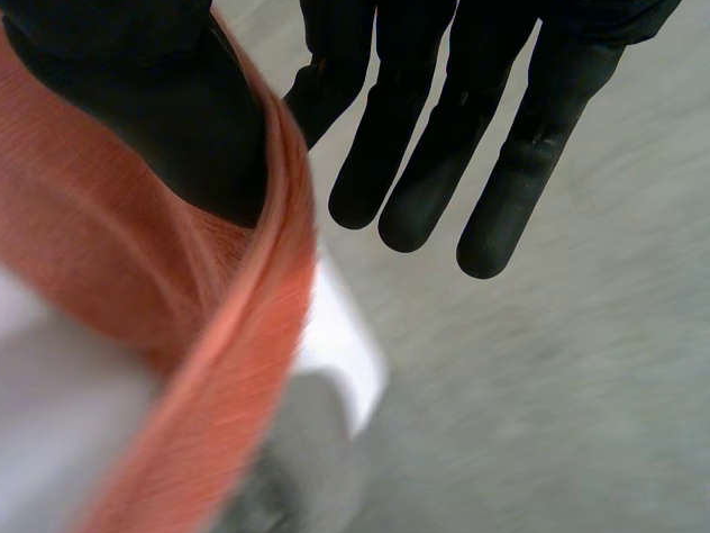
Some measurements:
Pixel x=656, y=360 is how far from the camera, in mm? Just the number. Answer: 660
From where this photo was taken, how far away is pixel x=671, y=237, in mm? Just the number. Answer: 605
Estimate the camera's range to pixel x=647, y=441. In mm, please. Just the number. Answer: 702
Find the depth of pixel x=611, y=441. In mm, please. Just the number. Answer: 721
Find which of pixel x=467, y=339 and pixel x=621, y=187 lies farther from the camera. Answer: pixel x=467, y=339
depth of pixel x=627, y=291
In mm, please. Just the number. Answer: 644
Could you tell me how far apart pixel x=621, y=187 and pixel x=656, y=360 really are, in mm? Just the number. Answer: 268
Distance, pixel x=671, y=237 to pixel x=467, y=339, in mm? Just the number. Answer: 324
